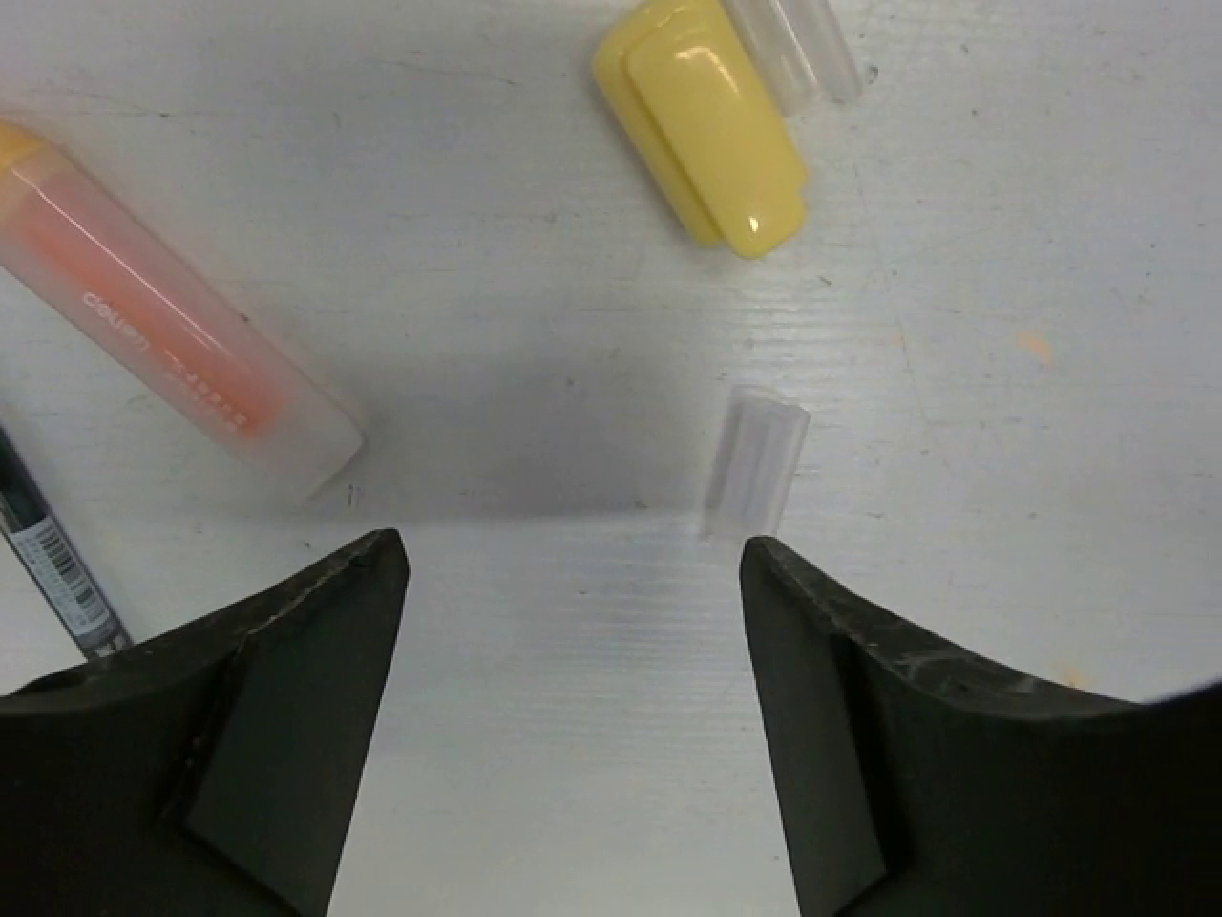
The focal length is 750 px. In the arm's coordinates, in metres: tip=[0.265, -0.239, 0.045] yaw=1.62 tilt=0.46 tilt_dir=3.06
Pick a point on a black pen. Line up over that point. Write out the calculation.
Black pen: at (31, 530)
Where the gripper would land: (566, 487)
Gap right in the image ≈ -0.122 m
Gap up in the image ≈ -0.007 m
Image right, in the arm's axes = (cos(yaw), sin(yaw)) = (cos(1.62), sin(1.62)) = (-0.049, 0.999)
Image up, in the arm's axes = (-sin(yaw), cos(yaw)) = (-0.999, -0.049)
Move = gap right * image right + gap up * image up = -0.122 * (-0.049, 0.999) + (-0.007) * (-0.999, -0.049) = (0.013, -0.122) m
New position = tip + move = (0.265, -0.239) + (0.013, -0.122) = (0.278, -0.361) m
Length of the move = sqrt(0.013^2 + (-0.122)^2) = 0.123 m
Lined up already (within 0.02 m)? 0.123 >= 0.02, so no
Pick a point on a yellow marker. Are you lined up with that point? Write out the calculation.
Yellow marker: at (680, 85)
Where the gripper would land: (566, 487)
Gap right in the image ≈ 0.020 m
Gap up in the image ≈ 0.083 m
Image right, in the arm's axes = (cos(yaw), sin(yaw)) = (cos(1.62), sin(1.62)) = (-0.049, 0.999)
Image up, in the arm's axes = (-sin(yaw), cos(yaw)) = (-0.999, -0.049)
Move = gap right * image right + gap up * image up = 0.020 * (-0.049, 0.999) + 0.083 * (-0.999, -0.049) = (-0.084, 0.016) m
New position = tip + move = (0.265, -0.239) + (-0.084, 0.016) = (0.181, -0.223) m
Length of the move = sqrt((-0.084)^2 + 0.016^2) = 0.086 m
Lined up (within 0.02 m)? 0.086 >= 0.02, so no
